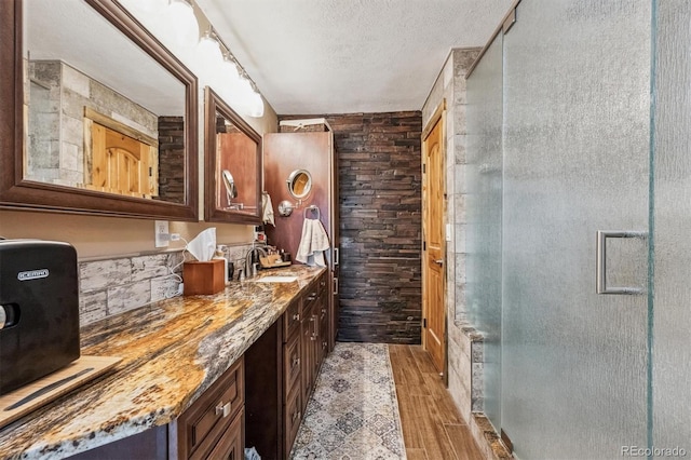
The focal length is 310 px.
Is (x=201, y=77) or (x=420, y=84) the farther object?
(x=420, y=84)

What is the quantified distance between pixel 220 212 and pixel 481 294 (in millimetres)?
1619

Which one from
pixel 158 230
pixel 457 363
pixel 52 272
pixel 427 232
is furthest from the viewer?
pixel 427 232

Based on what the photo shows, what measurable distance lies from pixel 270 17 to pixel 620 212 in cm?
188

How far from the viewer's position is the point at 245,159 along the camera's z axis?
2.31 meters

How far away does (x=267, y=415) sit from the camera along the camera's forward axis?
56.4 inches

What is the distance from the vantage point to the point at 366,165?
3270 millimetres

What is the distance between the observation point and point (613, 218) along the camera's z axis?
2.95 ft

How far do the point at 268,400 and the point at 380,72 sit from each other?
2.33m

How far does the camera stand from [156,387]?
63cm

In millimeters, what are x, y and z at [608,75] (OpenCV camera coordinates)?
(761, -448, 908)

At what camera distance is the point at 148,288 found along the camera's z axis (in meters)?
1.31

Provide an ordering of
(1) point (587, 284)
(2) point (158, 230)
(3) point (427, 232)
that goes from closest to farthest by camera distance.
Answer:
(1) point (587, 284) → (2) point (158, 230) → (3) point (427, 232)

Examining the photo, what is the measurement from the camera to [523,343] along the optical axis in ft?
4.46

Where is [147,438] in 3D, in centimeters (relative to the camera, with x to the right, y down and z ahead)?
(-38, 40, 61)

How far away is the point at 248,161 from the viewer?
7.77ft

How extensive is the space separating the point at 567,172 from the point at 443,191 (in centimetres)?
136

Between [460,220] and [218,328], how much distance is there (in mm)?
1676

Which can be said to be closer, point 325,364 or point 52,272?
point 52,272

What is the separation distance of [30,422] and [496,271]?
172cm

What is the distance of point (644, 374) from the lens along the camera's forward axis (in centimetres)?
81

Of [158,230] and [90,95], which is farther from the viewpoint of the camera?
[158,230]

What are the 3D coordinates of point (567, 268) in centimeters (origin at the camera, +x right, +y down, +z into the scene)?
(75, 13, 106)
